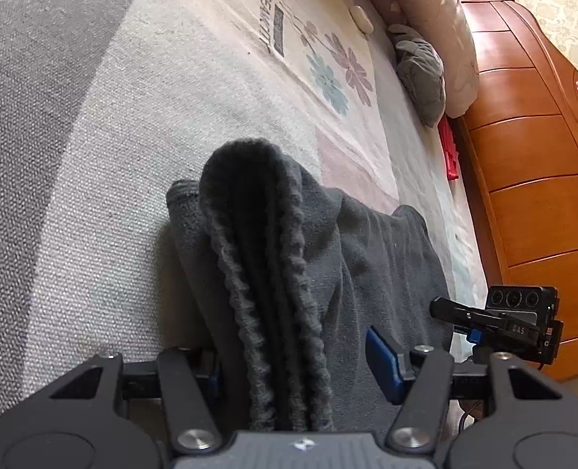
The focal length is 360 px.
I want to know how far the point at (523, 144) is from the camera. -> I'd estimate 103.2 cm.
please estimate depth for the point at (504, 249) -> Approximately 96.8 cm.
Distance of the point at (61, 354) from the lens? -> I'd estimate 9.1 cm.
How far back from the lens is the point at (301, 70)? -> Estimated at 29.0 cm.
